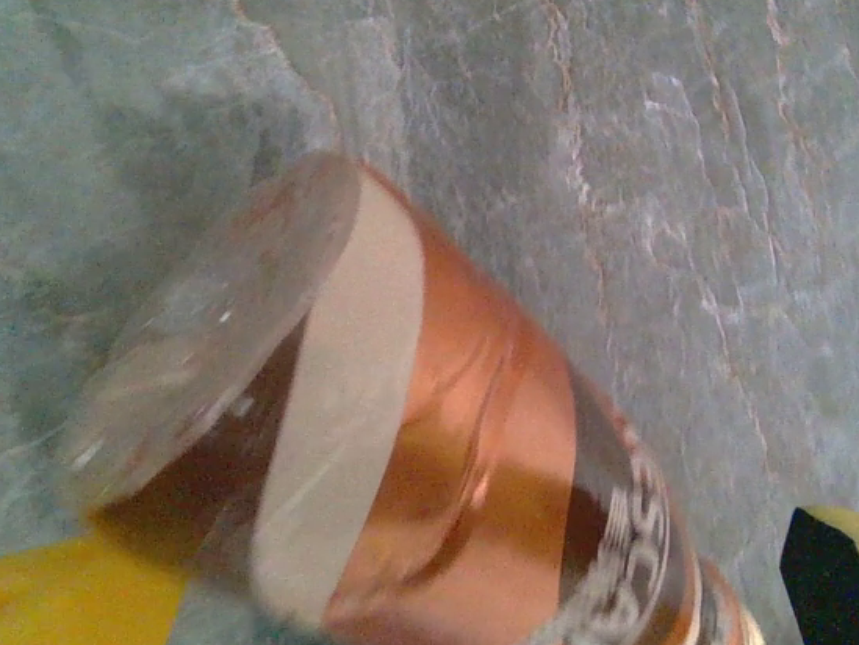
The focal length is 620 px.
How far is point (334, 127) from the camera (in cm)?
11.5
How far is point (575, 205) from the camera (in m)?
0.14
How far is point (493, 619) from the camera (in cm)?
7.8
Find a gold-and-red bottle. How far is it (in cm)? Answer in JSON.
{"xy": [330, 425], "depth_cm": 5.9}
